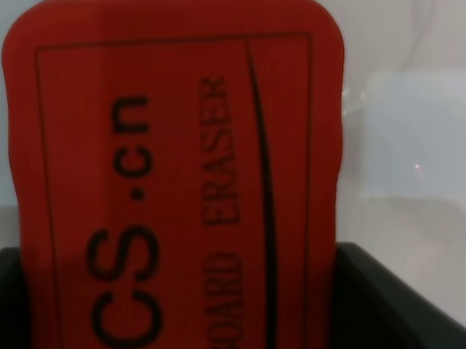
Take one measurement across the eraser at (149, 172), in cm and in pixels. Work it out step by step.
Real size ~ 5.7 cm
Endpoints: (12, 172), (338, 172)
Size in pixels = 338 - 12 = 326 px
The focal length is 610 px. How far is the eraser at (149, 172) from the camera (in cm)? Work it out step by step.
Depth = focal length * real size / size in pixels = 610 * 5.7 / 326 = 10.7 cm
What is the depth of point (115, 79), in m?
0.103
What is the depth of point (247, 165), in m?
0.107
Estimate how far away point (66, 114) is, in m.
0.104
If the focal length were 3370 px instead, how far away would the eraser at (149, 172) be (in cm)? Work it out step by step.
Depth = focal length * real size / size in pixels = 3370 * 5.7 / 326 = 58.9 cm
